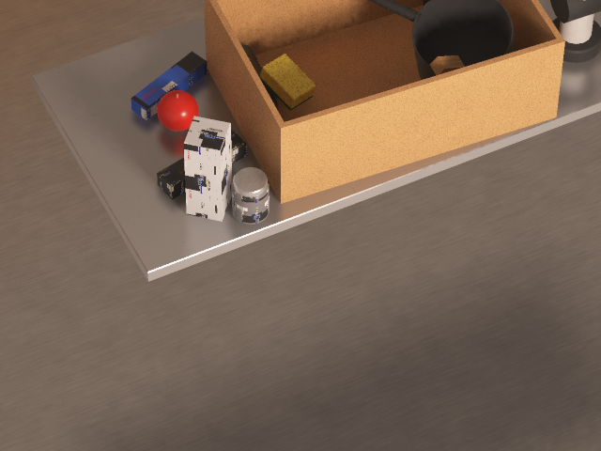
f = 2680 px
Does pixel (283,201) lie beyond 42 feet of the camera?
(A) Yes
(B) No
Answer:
(B) No
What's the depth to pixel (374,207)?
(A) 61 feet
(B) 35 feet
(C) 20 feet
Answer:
(C) 20 feet
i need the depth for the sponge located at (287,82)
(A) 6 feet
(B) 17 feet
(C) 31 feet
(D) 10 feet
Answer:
(B) 17 feet
